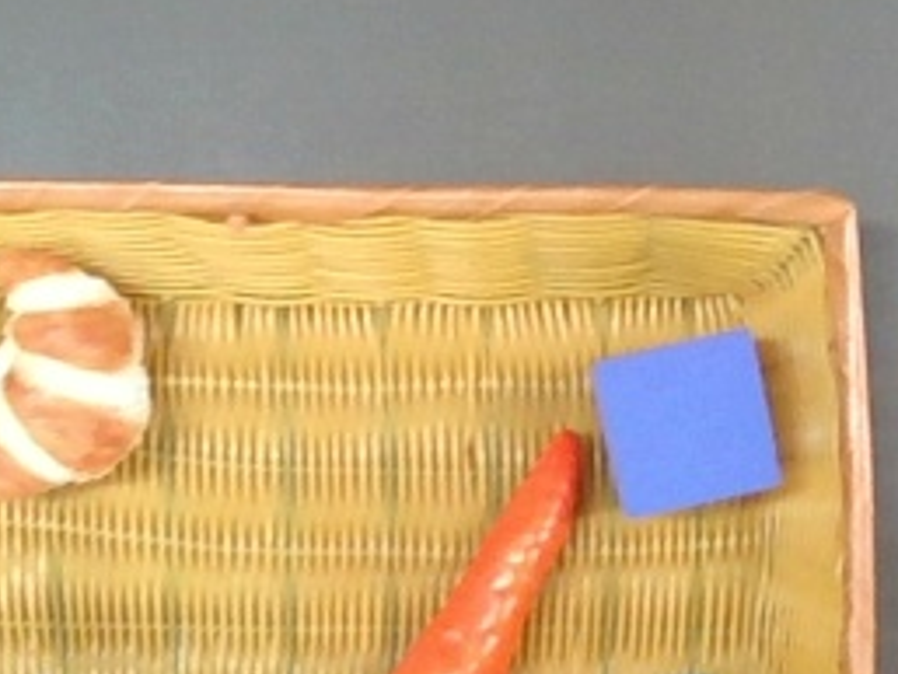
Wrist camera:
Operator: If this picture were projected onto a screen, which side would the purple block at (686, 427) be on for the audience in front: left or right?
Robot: right
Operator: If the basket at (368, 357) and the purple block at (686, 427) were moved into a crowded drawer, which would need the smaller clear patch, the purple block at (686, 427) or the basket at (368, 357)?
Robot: the purple block
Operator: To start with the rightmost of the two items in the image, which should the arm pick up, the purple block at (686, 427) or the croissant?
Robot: the purple block
